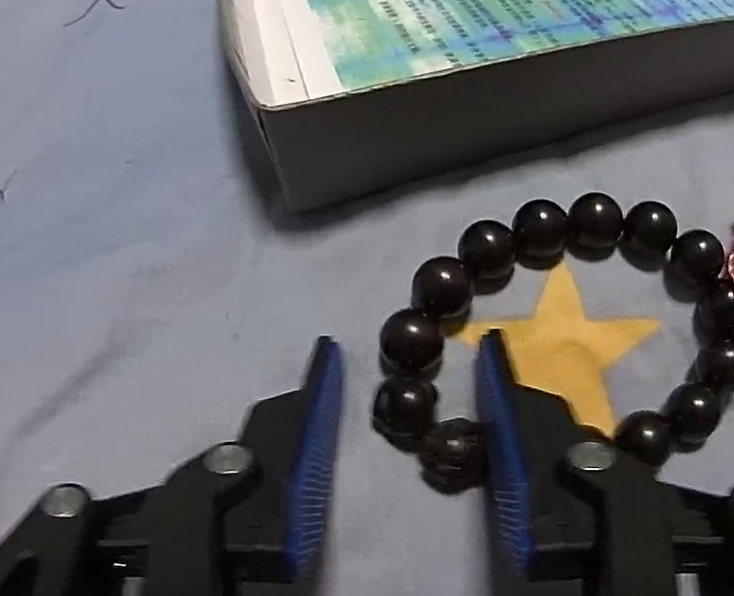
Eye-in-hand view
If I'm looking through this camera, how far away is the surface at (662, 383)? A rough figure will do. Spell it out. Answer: Twelve centimetres
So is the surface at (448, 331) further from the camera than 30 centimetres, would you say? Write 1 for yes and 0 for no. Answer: 0
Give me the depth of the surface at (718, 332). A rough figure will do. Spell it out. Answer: Twelve centimetres
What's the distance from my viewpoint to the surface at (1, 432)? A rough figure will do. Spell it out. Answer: Twelve centimetres
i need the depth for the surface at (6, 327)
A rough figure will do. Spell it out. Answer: Fourteen centimetres
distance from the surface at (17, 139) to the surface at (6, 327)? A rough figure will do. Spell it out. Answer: Ten centimetres
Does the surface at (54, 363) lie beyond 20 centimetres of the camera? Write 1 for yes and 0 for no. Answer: 0
